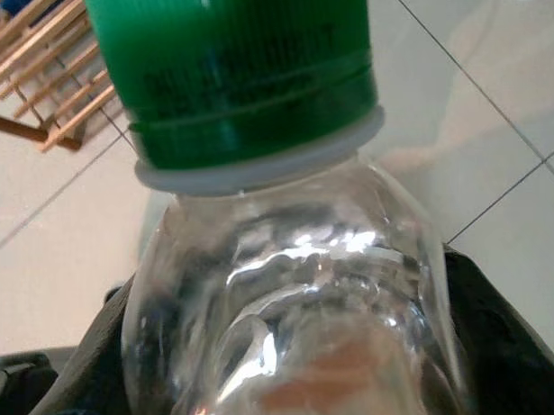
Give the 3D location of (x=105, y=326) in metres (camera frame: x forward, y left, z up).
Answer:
(0.068, 0.032, -0.023)

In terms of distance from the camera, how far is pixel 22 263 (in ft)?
2.32

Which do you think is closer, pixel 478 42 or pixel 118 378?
pixel 118 378

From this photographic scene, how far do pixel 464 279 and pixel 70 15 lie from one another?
1.774 feet

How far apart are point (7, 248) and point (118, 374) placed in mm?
821

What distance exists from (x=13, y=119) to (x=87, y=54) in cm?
17.2

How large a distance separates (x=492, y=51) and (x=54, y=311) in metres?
0.97

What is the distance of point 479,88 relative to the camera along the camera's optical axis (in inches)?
26.10

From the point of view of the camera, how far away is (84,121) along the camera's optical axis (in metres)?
0.68

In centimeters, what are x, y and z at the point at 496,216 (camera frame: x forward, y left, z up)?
(67.5, -40.9, -1.7)

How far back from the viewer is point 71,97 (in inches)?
24.47

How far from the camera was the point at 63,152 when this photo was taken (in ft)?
2.24

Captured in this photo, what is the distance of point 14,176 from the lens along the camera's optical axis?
2.266 feet

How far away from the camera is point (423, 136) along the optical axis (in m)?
0.66

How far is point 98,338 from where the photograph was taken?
2.60 inches

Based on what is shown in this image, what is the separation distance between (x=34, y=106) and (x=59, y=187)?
151 mm

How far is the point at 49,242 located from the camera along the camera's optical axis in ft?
2.29

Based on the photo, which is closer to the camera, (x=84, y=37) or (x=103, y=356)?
(x=103, y=356)

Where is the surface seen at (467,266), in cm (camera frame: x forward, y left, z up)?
(7.4, -3.9, -1.2)

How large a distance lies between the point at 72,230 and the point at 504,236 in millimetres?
816

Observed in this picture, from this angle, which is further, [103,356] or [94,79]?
[94,79]
